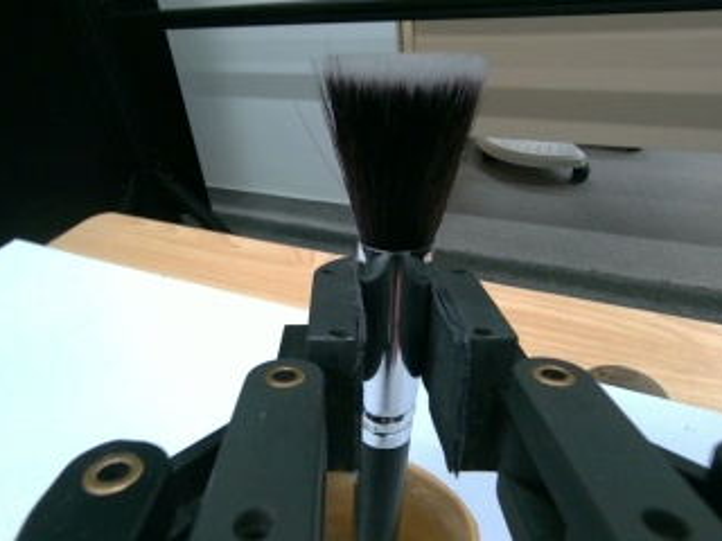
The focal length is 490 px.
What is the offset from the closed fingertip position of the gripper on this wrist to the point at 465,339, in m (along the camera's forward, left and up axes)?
(-0.037, -0.011, -0.004)

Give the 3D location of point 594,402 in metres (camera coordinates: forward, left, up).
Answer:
(0.065, -0.031, -0.017)

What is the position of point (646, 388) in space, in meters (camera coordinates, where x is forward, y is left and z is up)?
(0.297, -0.170, -0.071)

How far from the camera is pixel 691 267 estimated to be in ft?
4.372

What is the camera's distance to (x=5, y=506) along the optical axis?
0.248 metres

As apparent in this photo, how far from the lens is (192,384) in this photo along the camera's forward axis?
0.307 m

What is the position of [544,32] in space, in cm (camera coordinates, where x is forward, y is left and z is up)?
(113.6, -42.3, 54.9)

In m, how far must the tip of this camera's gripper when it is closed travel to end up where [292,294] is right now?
0.293

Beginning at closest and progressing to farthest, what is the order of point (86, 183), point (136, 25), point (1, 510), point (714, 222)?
point (1, 510), point (136, 25), point (86, 183), point (714, 222)

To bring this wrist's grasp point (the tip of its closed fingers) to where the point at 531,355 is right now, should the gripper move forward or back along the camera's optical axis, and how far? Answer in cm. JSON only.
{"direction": "forward", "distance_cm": 21.2}

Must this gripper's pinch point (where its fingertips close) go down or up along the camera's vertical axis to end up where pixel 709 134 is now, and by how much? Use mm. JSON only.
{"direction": "up", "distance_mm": 317}

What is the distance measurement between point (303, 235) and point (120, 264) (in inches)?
45.99

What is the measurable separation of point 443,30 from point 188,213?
0.894 m

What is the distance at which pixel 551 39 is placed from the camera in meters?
1.140

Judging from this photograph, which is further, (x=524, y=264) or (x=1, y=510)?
(x=524, y=264)

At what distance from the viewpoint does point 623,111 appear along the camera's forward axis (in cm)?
117.5

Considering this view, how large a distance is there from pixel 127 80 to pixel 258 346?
1255 millimetres

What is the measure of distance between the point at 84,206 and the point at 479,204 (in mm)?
1241

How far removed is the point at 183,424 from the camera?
28.2 centimetres

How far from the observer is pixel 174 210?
154.2cm

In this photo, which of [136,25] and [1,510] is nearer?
[1,510]

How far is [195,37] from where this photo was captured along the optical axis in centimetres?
144.5

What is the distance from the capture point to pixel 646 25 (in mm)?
1055

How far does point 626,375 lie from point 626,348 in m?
0.023

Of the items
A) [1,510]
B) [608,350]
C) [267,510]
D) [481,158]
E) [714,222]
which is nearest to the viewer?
[267,510]

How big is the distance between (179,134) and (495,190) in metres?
1.074

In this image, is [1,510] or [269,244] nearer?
[1,510]
